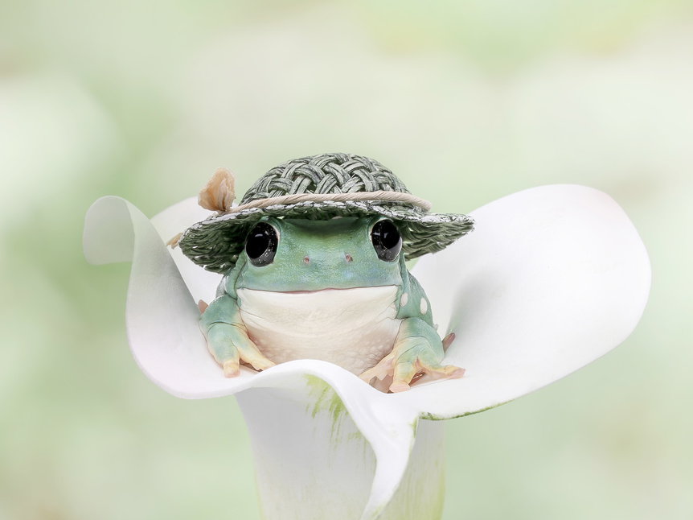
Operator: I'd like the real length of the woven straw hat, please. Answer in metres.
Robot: 0.056 metres
